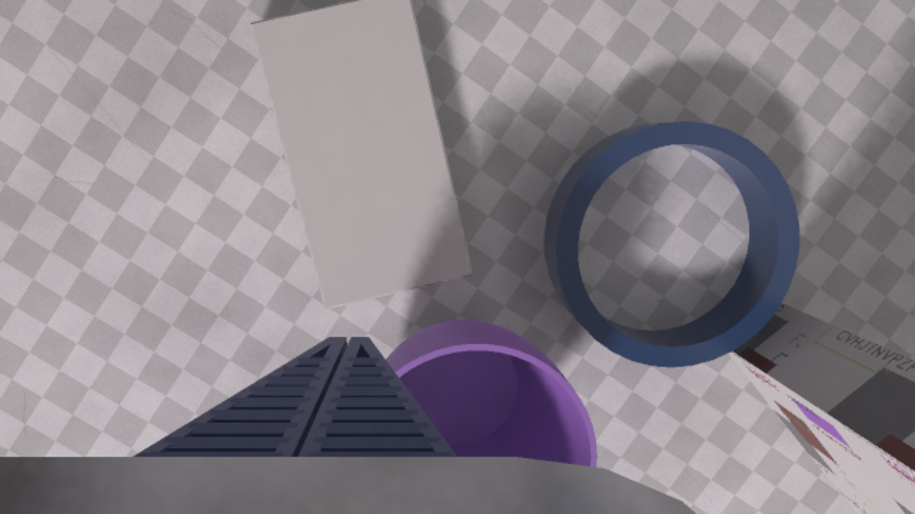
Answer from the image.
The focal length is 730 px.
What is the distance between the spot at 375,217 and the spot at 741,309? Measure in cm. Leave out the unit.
14.5
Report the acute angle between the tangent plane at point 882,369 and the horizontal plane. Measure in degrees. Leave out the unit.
90
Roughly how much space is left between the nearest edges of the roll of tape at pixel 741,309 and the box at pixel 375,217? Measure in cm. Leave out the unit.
3.0
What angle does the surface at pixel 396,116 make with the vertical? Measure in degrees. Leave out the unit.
90
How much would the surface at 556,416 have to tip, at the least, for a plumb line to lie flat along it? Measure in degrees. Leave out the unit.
10
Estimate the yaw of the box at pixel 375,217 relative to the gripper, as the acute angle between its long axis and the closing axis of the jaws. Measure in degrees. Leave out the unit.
77
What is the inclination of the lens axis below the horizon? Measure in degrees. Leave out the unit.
80
